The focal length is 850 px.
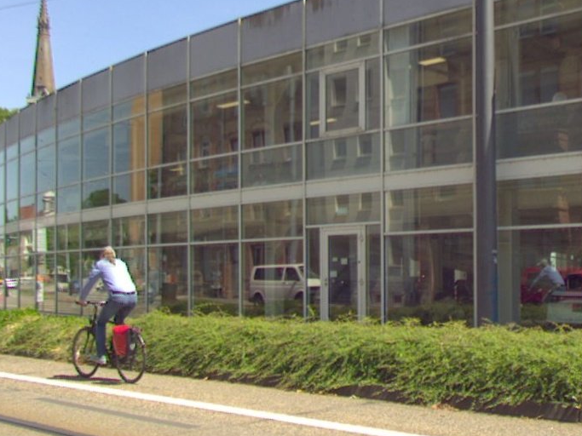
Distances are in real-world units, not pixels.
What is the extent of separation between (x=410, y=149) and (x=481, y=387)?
780 cm

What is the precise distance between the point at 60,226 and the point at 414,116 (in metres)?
14.0

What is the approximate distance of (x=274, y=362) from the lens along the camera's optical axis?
11312mm

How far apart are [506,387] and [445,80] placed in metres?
11.7

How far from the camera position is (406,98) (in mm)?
16392

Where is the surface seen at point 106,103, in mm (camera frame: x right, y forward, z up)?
(-5195, 24876, 3145)

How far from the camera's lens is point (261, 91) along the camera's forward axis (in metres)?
21.0

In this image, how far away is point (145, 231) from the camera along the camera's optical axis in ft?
82.5

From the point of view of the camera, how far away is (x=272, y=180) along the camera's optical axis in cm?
1891

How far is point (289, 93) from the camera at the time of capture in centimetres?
2023

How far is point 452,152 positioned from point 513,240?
6.40 ft

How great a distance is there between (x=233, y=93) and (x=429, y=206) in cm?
569

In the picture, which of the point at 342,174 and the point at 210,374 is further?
the point at 342,174

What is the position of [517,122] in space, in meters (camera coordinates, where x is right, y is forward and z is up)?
(3.94, 14.51, 1.62)

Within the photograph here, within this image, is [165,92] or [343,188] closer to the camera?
[343,188]

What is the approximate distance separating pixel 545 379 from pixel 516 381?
0.34 m

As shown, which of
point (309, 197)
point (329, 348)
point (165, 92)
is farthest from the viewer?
point (165, 92)

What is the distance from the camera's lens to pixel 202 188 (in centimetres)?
2205

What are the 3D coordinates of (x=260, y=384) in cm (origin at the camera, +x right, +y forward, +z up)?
(-39, 1133, -217)

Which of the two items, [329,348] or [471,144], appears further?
[471,144]

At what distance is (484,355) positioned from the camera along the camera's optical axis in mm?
9124

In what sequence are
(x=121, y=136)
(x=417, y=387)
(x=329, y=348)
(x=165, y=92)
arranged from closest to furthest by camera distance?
(x=417, y=387), (x=329, y=348), (x=165, y=92), (x=121, y=136)

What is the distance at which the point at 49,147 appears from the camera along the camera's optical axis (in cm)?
2820
